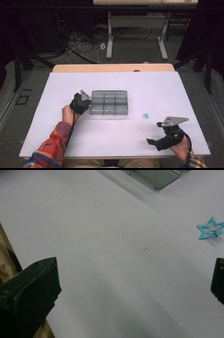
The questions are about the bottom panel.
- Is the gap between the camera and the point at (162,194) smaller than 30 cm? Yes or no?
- yes
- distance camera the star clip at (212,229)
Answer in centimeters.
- roughly 16.7 cm
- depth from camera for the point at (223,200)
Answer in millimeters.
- roughly 186 mm
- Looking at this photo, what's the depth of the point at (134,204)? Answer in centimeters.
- roughly 20.7 cm
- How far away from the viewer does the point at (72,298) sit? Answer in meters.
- roughly 0.156 m
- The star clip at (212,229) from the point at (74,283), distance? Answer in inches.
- roughly 6.3 in
